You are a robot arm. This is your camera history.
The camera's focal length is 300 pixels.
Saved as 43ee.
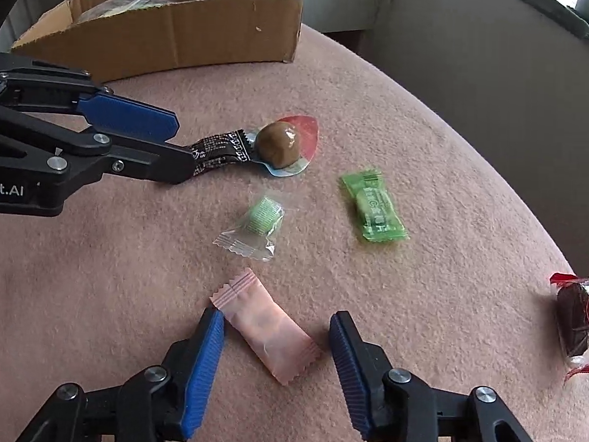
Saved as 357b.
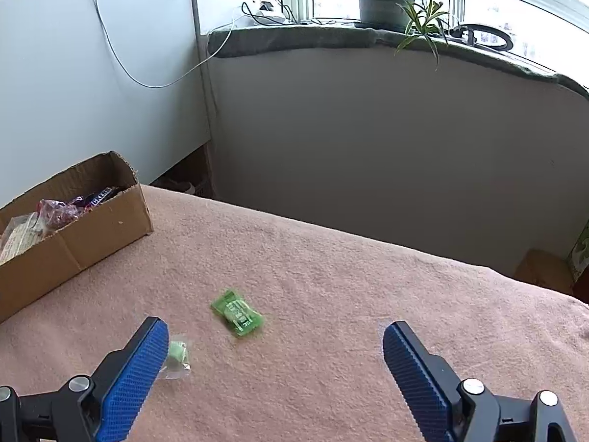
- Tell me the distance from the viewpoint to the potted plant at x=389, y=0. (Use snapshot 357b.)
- ~46.6 centimeters.
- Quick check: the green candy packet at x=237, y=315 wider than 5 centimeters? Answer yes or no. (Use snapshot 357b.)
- No.
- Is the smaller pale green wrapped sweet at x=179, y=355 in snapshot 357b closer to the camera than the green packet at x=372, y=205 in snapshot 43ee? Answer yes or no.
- No.
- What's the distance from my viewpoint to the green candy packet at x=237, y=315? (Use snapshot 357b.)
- ~24.2 centimeters.
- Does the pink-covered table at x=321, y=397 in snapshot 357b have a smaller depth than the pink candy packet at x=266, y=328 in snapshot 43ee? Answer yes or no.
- No.
